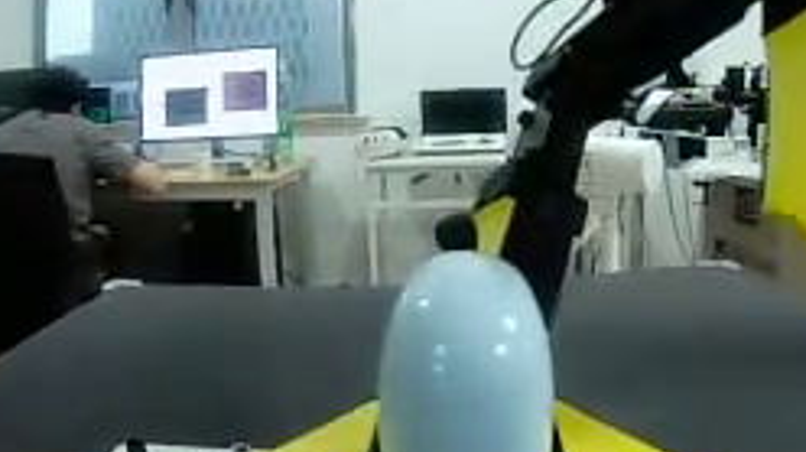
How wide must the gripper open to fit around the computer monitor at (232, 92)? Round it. The breadth of the computer monitor at (232, 92) is about 30 cm.
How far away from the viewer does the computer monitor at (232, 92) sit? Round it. From where the picture was taken, the computer monitor at (232, 92) is about 229 cm away.
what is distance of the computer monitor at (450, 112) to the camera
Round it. The z-distance from the camera to the computer monitor at (450, 112) is 228 cm.
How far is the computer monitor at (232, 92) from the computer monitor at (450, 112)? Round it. The estimated distance from the computer monitor at (450, 112) to the computer monitor at (232, 92) is 77 cm.
